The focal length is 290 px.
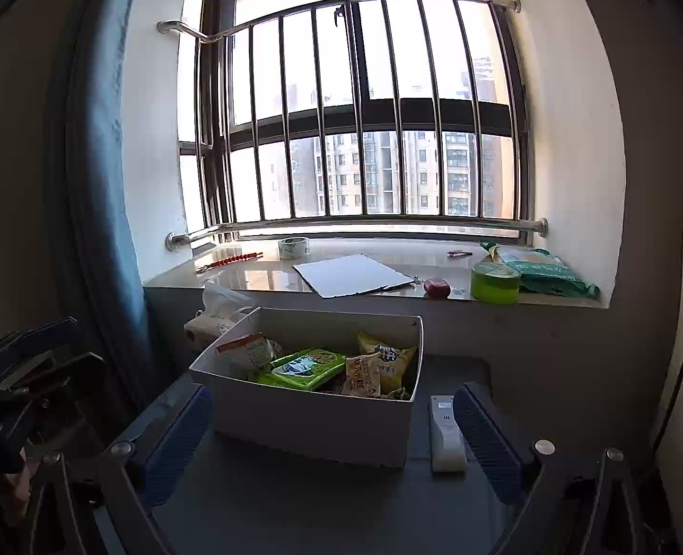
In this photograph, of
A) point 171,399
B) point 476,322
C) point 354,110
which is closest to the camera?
point 171,399

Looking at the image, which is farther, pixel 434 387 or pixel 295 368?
pixel 434 387

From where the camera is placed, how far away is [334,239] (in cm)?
106.9

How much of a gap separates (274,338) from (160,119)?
2.788ft

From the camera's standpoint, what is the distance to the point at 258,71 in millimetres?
870

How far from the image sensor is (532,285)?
1.707 feet

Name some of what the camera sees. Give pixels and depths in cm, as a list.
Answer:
- white remote (447, 432): 32.6 cm
- tissue pack (215, 316): 57.0 cm
- white cardboard box (317, 425): 30.4 cm

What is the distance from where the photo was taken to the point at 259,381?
397 mm

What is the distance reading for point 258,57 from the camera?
0.849m

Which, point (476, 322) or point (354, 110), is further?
point (354, 110)

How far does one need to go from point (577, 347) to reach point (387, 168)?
0.751m

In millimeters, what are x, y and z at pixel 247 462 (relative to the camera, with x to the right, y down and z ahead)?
(-124, 244, 316)

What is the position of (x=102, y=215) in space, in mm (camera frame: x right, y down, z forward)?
(-572, -168, 518)

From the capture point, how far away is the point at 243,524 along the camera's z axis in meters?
0.224

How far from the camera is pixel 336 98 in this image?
909mm

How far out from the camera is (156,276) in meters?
0.796

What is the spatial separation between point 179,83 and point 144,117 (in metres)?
0.263

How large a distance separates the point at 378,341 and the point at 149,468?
42.3cm
